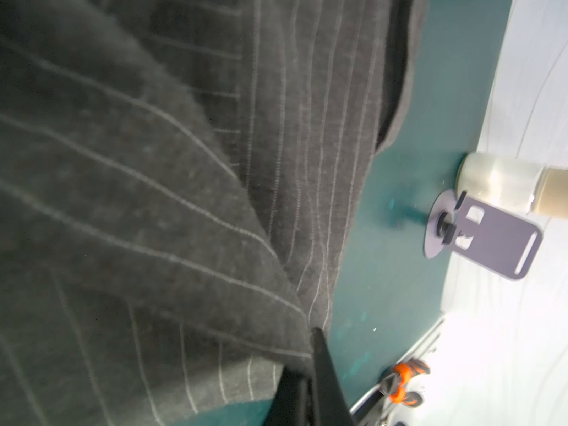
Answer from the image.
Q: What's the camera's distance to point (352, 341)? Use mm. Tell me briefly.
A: In this image, the depth of point (352, 341) is roughly 233 mm.
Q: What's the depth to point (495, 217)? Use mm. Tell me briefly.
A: From the lens, point (495, 217) is about 228 mm away.
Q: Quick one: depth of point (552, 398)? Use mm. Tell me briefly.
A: The estimated depth of point (552, 398) from the camera is 341 mm.
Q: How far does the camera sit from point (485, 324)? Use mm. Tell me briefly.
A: Measured from the camera, point (485, 324) is 381 mm away.
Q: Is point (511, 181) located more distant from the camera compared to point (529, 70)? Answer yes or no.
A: no
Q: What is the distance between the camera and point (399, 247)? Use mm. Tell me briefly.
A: The z-distance from the camera to point (399, 247) is 247 mm.
